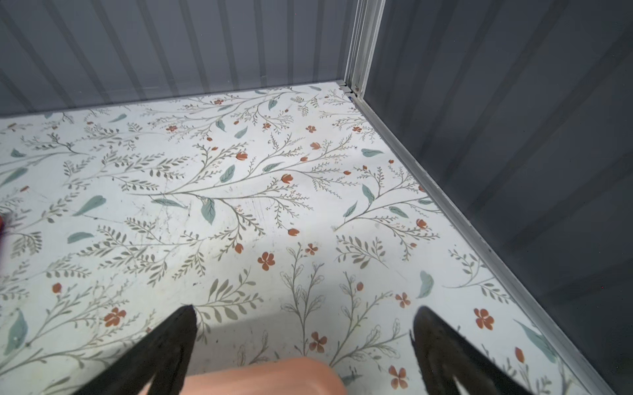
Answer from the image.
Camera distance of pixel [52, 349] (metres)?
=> 0.167m
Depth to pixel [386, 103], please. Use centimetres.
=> 42.4cm
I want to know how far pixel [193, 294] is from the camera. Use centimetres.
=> 19.6cm
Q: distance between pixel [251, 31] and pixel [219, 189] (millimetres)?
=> 282mm
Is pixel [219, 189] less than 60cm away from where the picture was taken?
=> yes
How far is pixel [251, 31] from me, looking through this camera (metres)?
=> 0.383m
